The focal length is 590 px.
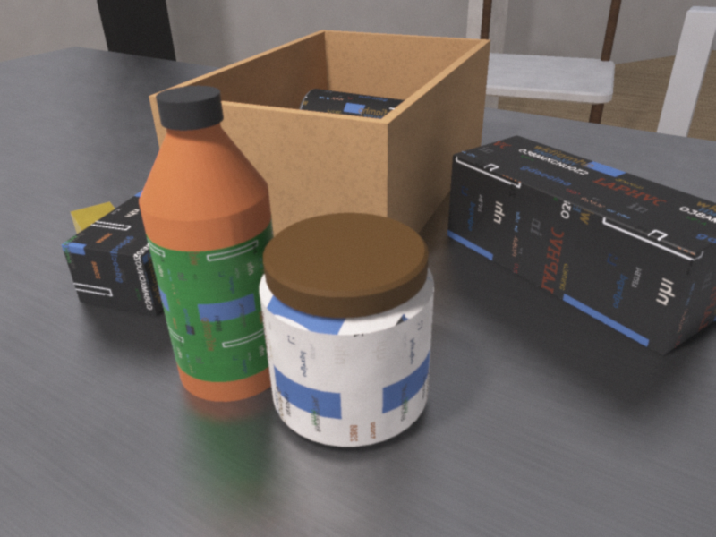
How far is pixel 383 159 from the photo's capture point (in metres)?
0.405

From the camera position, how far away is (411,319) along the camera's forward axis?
0.277m

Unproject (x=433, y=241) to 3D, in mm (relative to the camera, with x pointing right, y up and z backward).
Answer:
(64, 23, -500)

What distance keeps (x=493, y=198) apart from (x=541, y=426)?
18.7 cm

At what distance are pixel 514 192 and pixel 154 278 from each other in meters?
0.261

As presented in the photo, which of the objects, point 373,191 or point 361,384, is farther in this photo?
point 373,191

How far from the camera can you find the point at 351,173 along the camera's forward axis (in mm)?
421

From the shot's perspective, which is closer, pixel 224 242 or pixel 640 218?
pixel 224 242

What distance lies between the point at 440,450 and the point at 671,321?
0.542 feet

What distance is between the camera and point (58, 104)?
0.881 meters

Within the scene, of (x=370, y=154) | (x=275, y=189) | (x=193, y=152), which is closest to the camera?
(x=193, y=152)

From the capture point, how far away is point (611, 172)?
1.411ft

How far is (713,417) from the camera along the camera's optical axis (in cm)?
32.4

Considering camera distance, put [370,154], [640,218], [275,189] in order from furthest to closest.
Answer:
[275,189]
[370,154]
[640,218]

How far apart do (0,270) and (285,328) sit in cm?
32.0

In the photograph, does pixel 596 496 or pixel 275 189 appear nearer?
pixel 596 496

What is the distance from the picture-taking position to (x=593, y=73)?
1698 mm

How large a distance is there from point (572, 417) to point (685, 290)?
0.332 feet

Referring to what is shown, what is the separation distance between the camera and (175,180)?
0.922 feet

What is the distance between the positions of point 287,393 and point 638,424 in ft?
0.625

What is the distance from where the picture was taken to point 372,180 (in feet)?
1.366

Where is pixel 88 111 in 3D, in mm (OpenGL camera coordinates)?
(-387, 225, -847)

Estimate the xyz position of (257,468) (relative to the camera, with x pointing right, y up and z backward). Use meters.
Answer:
(-0.051, -0.102, -0.300)
